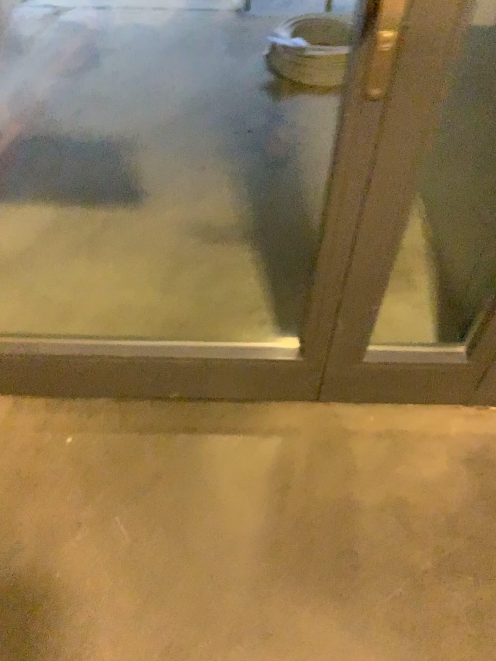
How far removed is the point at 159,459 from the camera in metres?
1.44

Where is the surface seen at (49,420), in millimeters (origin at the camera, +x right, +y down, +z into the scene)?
(-528, 238, 1509)

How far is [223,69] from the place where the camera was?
2.71m

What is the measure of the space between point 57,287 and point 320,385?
2.96 ft

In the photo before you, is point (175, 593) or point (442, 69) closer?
point (442, 69)

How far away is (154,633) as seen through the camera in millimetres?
1188

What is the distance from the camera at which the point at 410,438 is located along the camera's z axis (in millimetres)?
1497

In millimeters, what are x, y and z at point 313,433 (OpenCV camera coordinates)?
(171, 270, 1499)

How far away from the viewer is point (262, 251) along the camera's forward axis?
194 centimetres

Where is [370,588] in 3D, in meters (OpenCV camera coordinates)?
(0.27, 0.57, 1.26)

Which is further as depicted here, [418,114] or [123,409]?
[123,409]

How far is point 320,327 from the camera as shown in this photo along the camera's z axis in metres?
1.31

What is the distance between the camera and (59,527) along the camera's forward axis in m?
1.32

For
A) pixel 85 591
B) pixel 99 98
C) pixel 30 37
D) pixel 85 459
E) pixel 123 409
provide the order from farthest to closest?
pixel 30 37
pixel 99 98
pixel 123 409
pixel 85 459
pixel 85 591

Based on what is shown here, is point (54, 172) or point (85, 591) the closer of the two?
point (85, 591)

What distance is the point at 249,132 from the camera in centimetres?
238

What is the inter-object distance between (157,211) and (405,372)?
1085 millimetres

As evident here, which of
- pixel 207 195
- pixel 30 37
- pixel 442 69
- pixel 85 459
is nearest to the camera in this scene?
pixel 442 69

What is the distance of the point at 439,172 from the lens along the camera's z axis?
193 cm

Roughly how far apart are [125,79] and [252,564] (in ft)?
7.40

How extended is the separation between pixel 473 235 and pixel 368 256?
67 centimetres

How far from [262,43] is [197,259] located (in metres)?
1.58

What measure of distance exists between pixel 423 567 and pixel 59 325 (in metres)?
1.18
